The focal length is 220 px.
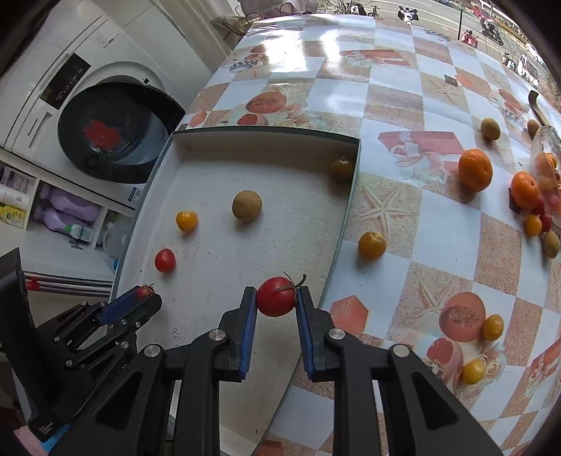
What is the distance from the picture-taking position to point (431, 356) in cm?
11.8

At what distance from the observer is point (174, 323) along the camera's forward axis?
189 mm

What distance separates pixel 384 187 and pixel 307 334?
0.139 metres

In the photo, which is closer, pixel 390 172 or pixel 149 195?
pixel 390 172

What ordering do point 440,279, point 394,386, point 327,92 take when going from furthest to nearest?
point 327,92, point 440,279, point 394,386

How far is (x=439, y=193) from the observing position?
0.466 ft

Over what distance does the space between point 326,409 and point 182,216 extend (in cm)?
21.4

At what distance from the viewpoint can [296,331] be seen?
0.155 m

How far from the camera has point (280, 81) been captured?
22.5 centimetres

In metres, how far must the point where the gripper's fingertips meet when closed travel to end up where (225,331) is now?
0.054

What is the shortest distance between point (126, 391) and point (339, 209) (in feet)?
0.571

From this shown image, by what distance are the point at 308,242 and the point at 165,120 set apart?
0.538 meters

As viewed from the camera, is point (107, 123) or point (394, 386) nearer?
point (394, 386)

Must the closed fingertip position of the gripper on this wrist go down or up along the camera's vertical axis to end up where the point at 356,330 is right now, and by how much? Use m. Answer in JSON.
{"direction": "down", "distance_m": 0.032}

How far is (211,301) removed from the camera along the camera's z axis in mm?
181

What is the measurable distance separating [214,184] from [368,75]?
0.745 feet

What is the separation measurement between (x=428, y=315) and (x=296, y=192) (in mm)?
150

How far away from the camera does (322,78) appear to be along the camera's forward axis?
20.7 centimetres

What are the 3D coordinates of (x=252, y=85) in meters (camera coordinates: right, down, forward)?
(-0.031, -0.210, 0.239)

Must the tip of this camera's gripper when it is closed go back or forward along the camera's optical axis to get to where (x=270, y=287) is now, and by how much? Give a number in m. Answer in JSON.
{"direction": "back", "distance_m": 0.018}

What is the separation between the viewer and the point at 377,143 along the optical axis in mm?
170

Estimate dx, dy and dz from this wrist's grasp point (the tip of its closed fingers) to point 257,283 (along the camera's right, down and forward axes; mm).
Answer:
(-15, -1, 43)

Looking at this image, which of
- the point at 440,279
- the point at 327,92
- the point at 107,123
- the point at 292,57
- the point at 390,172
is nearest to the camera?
the point at 440,279

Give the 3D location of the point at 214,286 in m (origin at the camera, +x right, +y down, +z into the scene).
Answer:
(-0.054, 0.042, 0.183)

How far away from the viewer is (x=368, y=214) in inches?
6.31

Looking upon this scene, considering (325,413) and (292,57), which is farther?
(292,57)

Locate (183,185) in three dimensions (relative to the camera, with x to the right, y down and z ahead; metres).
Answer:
(-0.105, -0.063, 0.227)
